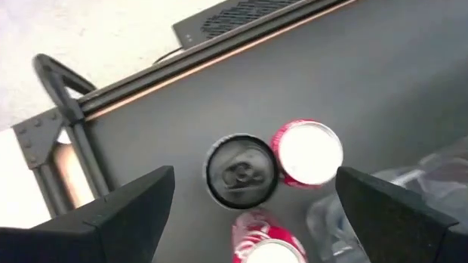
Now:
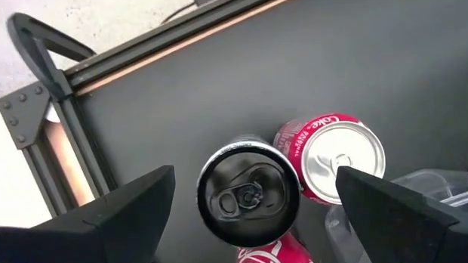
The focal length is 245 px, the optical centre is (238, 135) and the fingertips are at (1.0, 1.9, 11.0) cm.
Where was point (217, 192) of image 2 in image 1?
[221, 171]
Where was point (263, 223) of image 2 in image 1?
[253, 192]
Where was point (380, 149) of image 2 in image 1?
[337, 141]
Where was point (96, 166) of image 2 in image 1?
[101, 181]
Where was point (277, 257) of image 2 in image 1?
[266, 232]
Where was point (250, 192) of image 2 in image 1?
[243, 167]
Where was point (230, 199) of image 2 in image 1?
[230, 176]
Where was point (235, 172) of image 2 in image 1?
[232, 155]
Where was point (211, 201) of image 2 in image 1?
[216, 177]
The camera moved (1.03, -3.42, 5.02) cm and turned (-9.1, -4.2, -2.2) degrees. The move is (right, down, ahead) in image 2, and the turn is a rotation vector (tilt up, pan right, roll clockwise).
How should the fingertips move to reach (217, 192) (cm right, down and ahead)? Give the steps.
Match in image 1: (221, 171)
Lens distortion: small
Corrected for the turn = (221, 171) rotated by (9.1, 4.2, 2.2) degrees = (238, 131)
Disparity in y = 131 - 192 = -61 px
Pixels from centre = 131 - 135 = -4 px
Depth = (focal length * move down - pixels from centre * move ahead) / disparity = (245 * (-3.42) - (-4) * 5.02) / (-61) = (-837.9 - (-20.08)) / (-61) = -817.82 / (-61) = 13.4 cm
Right of the camera = (x - centre x) * depth / focal length = (217 - 238) * 13.4 / 245 = -1.1 cm
Down from the camera = (y - centre y) * depth / focal length = (192 - 135) * 13.4 / 245 = 3.1 cm
Offset = (right, down, depth) - fingertips = (-1.1, 3.1, 13.4) - (1.0, 1.9, 11.0) = (-2.1, 1.2, 2.4) cm
Is that point where the fingertips would close? no
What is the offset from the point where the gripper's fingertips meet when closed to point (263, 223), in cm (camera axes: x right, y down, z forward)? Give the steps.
Match in image 1: (253, 192)
Lens distortion: small
Corrected for the turn = (253, 192) rotated by (9.1, 4.2, 2.2) degrees = (269, 153)
Disparity in y = 153 - 223 = -70 px
Pixels from centre = 153 - 135 = 18 px
Depth = (focal length * move down - pixels from centre * move ahead) / disparity = (245 * (-3.42) - 18 * 5.02) / (-70) = (-837.9 - 90.36) / (-70) = -928.26 / (-70) = 13.3 cm
Right of the camera = (x - centre x) * depth / focal length = (263 - 238) * 13.3 / 245 = 1.4 cm
Down from the camera = (y - centre y) * depth / focal length = (223 - 135) * 13.3 / 245 = 4.8 cm
Offset = (right, down, depth) - fingertips = (1.4, 4.8, 13.3) - (1.0, 1.9, 11.0) = (0.4, 2.9, 2.3) cm
Is that point where the fingertips would close? no
